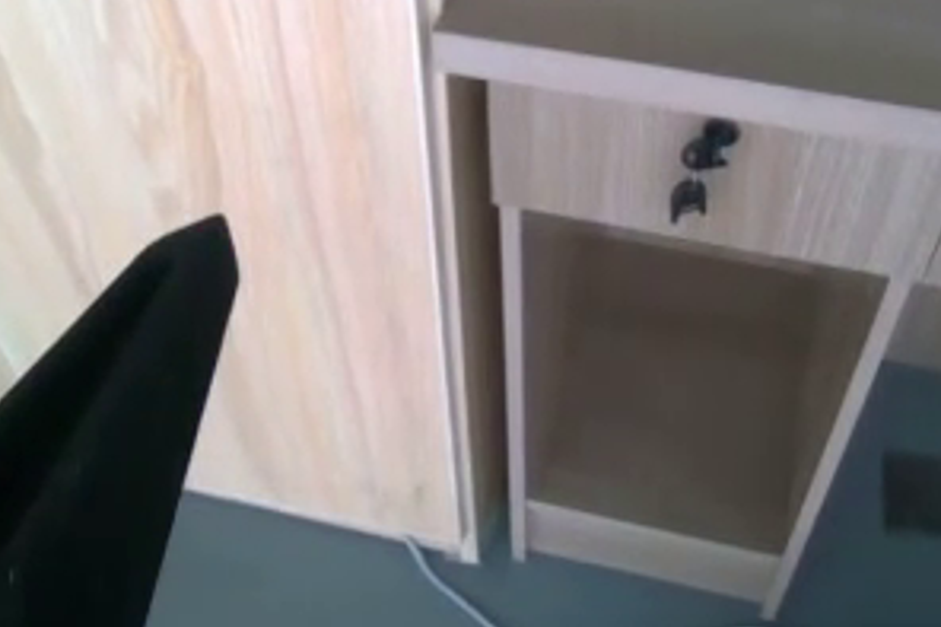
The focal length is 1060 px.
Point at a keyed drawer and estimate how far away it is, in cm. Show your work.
Position in the image: (812, 202)
Edges: (494, 147), (921, 215)
Size in the image = √((921 − 494)² + (215 − 147)²) = 432 px
Real size ≈ 25.9 cm
Distance = focal length × real size / size in the image = 1060 × 25.9 / 432 = 63.6 cm
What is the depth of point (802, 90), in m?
0.566
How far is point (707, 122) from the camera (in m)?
0.598
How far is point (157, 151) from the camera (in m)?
0.710
